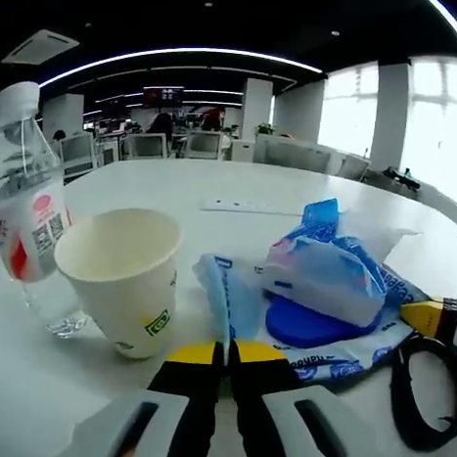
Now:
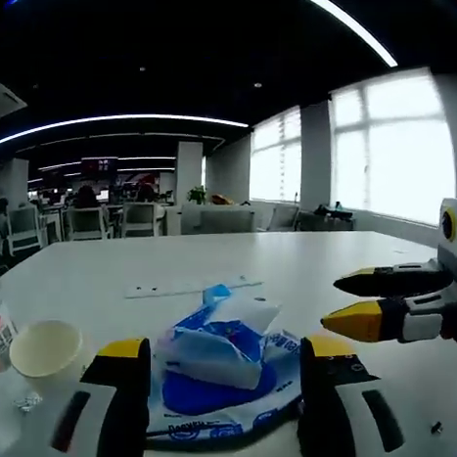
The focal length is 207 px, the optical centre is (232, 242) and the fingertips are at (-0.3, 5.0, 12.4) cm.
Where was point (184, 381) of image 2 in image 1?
[293, 308]
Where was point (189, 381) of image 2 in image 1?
[298, 308]
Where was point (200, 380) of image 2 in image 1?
[310, 309]
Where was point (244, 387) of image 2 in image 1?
[357, 321]
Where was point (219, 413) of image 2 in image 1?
[334, 347]
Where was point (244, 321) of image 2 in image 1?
[365, 246]
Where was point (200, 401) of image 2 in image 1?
[310, 333]
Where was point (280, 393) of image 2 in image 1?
[388, 332]
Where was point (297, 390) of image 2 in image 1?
[407, 329]
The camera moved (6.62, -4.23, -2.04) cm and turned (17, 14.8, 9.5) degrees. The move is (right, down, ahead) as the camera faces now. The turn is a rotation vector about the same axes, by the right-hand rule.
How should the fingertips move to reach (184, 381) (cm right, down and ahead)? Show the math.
Same point in image 1: (293, 308)
Lens distortion: too large to triangulate
Depth ≈ 16.1 cm
Right of the camera ≈ -4.6 cm
Down from the camera ≈ 13.1 cm
Offset = (right, down, depth) - fingertips = (-4.6, 13.1, 16.1) - (-0.3, 5.0, 12.4) = (-4.3, 8.1, 3.7) cm
Between the fingers? no
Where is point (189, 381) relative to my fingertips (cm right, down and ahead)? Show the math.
Same point in image 1: (298, 308)
Lens distortion: too large to triangulate
Depth ≈ 16.2 cm
Right of the camera ≈ -4.1 cm
Down from the camera ≈ 13.2 cm
Offset = (right, down, depth) - fingertips = (-4.1, 13.2, 16.2) - (-0.3, 5.0, 12.4) = (-3.8, 8.2, 3.8) cm
Between the fingers? no
